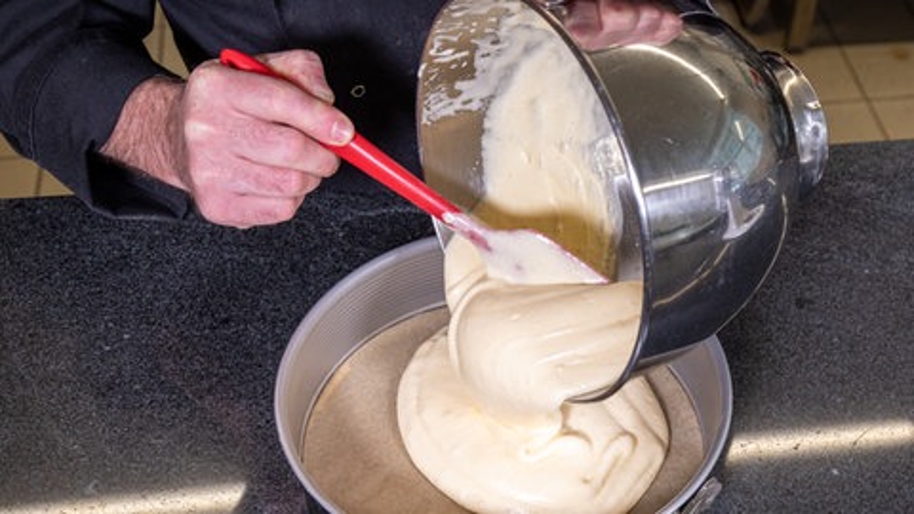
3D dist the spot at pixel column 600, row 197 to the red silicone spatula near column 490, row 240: 7 cm
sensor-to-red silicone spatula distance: 103 cm
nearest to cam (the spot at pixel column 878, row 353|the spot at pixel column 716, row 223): the spot at pixel column 716, row 223
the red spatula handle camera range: 98 cm
